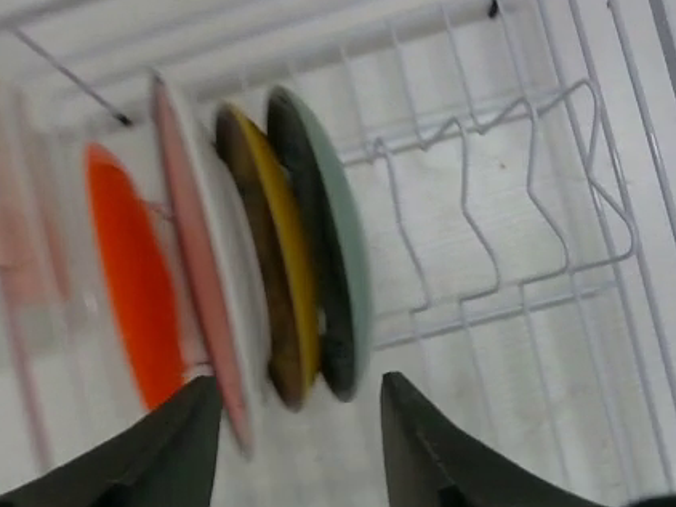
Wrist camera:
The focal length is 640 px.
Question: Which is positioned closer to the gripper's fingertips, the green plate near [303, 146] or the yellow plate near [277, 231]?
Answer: yellow plate

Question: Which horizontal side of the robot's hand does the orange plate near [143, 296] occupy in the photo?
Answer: left

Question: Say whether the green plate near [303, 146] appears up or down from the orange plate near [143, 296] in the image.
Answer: up

